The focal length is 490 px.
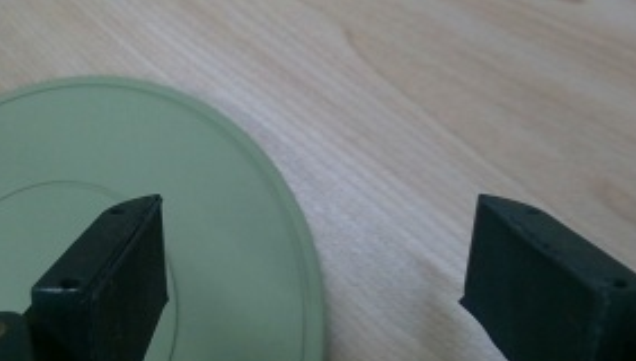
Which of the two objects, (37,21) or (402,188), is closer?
(402,188)

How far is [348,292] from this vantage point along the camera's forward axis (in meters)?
0.142

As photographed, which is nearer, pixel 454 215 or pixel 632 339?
pixel 632 339

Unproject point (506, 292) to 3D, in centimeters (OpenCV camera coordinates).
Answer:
(3.3, 2.0, 8.9)

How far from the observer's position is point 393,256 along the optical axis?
144 millimetres

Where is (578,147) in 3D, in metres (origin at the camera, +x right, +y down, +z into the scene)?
(0.076, -0.009, 0.150)

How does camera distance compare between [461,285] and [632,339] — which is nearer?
[632,339]

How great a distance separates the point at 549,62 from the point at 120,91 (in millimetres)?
139

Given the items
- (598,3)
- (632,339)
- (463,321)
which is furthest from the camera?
(598,3)

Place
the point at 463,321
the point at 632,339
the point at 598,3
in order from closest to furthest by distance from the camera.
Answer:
the point at 632,339
the point at 463,321
the point at 598,3

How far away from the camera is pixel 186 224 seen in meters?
0.146

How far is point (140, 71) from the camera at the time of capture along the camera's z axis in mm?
172

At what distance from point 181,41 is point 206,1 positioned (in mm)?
19

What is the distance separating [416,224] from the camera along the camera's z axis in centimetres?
14.7

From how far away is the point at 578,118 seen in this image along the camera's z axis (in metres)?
0.153

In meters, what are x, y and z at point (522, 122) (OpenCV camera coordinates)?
(0.061, -0.017, 0.154)

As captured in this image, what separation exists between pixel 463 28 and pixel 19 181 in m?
0.153

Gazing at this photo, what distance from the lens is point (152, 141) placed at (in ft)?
0.512

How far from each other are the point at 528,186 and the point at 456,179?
20 mm

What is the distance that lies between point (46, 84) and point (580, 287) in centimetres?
16.7

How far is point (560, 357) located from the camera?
0.076 m

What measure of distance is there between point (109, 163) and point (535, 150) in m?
0.132

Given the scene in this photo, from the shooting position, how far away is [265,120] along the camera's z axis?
16.2 cm
